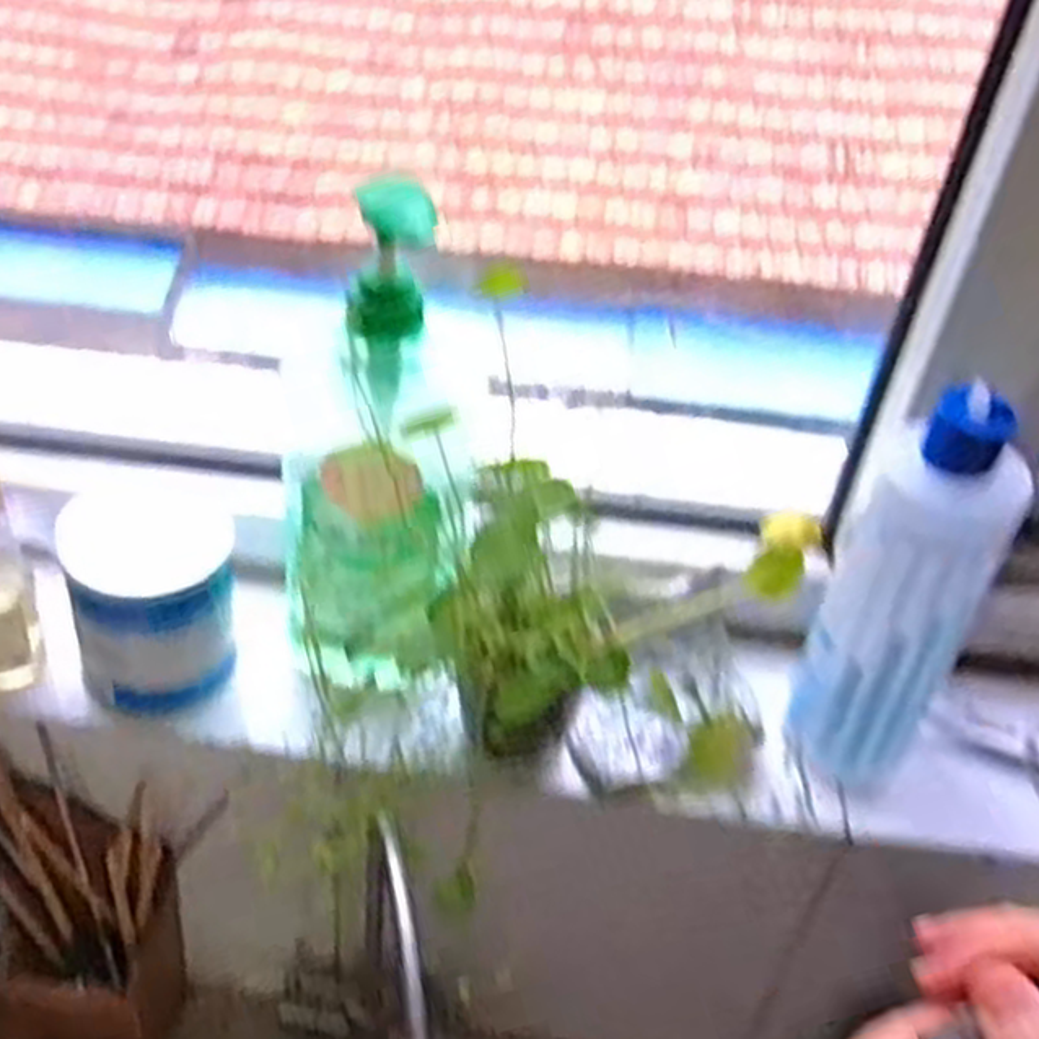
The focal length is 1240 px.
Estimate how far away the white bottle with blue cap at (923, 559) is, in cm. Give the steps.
Opposite edges: (998, 393), (814, 777)
Physical size: about 19.6 cm
Size in the image = sqrt((998 - 814)^2 + (777 - 393)^2) = 426 px
Distance from the camera = focal length * physical size / size in the image = 1240 * 19.6 / 426 = 57.1 cm
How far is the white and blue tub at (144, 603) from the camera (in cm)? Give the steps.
Opposite edges: (144, 492), (144, 715)
Physical size: about 11.6 cm
Size in the image = 715 - 492 = 223 px
Distance from the camera = focal length * physical size / size in the image = 1240 * 11.6 / 223 = 64.5 cm
